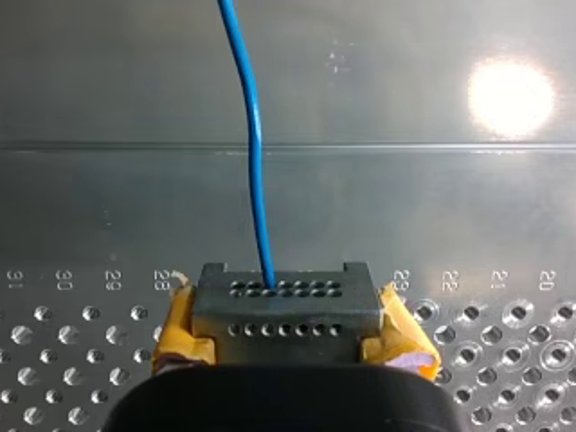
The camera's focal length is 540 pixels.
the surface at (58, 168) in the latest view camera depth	21.0 cm
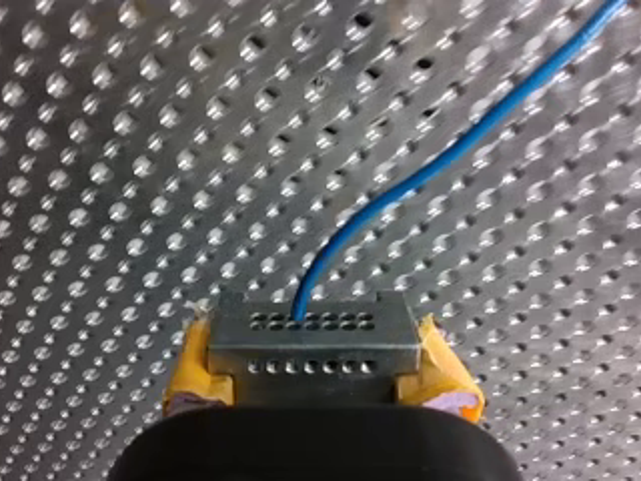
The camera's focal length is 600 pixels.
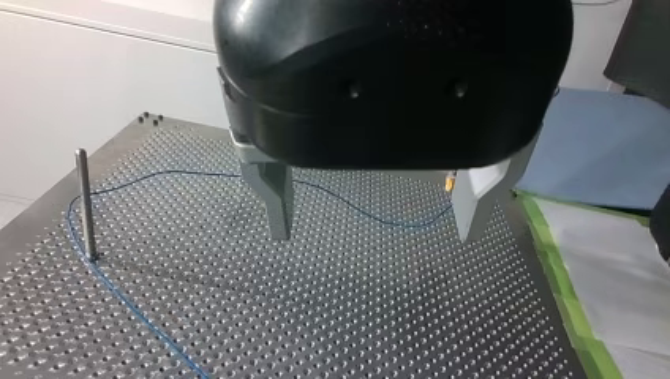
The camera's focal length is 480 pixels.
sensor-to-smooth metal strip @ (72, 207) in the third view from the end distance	21.4 cm
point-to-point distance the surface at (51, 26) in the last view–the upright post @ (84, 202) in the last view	111.7 cm
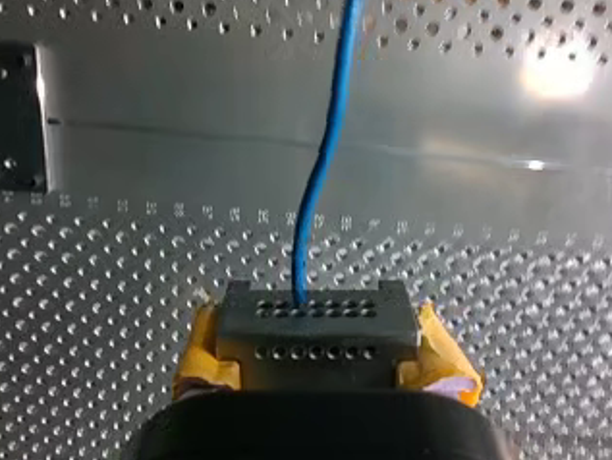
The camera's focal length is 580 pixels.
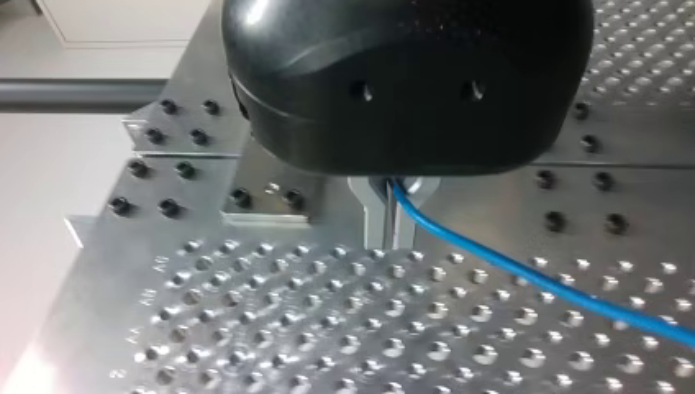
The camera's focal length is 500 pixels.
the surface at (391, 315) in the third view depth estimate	64.2 cm
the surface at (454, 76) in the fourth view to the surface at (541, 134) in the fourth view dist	7.1 cm
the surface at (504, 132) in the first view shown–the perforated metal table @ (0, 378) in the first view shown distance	23.3 cm
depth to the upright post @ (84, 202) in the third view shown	58.1 cm
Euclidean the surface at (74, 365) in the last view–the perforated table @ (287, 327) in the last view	9.8 cm
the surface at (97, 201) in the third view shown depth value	73.4 cm
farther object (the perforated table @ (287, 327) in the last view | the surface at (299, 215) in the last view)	The surface at (299, 215) in the last view
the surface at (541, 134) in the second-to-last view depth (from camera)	39.0 cm
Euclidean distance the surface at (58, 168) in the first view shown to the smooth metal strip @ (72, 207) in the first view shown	1.6 cm
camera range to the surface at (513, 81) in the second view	22.9 cm
